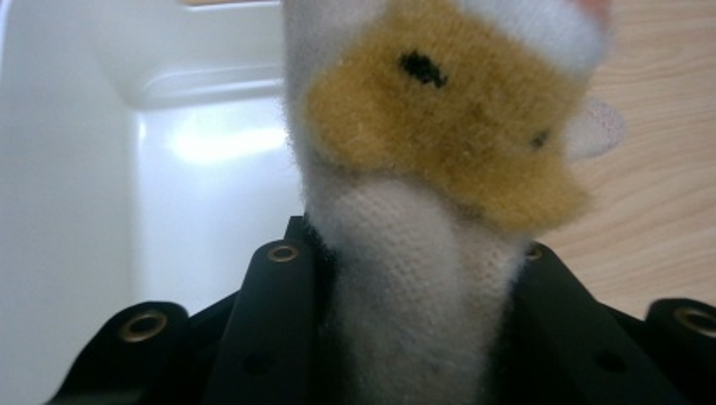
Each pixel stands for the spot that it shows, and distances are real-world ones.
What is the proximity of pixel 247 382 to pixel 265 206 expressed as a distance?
0.664 feet

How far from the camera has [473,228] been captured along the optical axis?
0.07 m

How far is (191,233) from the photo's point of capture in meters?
0.24

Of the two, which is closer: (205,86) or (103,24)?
(103,24)

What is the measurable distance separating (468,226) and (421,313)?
1.8cm

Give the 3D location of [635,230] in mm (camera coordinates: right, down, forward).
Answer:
(206, 20, 269)

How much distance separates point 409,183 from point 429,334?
0.03 metres

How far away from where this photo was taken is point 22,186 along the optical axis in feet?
0.53

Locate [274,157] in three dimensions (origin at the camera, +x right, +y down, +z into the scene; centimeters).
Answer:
(-5.7, -3.1, 25.0)

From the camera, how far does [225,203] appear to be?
243 mm

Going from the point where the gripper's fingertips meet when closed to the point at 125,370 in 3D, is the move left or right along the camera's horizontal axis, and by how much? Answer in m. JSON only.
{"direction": "left", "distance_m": 0.044}

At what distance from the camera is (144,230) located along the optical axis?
0.24 metres

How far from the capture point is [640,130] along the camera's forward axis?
28.3 cm

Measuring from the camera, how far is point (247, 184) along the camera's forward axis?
0.25 meters

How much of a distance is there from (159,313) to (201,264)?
18.5 cm

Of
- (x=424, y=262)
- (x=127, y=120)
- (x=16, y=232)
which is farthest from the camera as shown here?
(x=127, y=120)

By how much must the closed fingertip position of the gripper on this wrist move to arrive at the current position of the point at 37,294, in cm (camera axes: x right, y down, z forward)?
(-15.4, 3.9, 5.2)

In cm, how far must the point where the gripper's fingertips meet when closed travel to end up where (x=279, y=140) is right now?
16.1

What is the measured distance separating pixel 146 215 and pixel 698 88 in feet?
1.41

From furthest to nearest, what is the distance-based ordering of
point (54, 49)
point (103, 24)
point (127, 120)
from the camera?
1. point (127, 120)
2. point (103, 24)
3. point (54, 49)

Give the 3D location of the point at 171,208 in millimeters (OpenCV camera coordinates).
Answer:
(-123, 4, 240)

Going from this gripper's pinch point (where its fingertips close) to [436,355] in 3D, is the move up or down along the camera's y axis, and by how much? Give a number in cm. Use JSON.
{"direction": "down", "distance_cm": 2.6}

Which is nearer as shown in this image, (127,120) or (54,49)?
(54,49)

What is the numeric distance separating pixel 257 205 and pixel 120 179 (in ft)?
0.28

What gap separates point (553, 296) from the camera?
2.60 inches

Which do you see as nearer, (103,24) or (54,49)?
(54,49)

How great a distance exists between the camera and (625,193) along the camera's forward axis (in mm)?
273
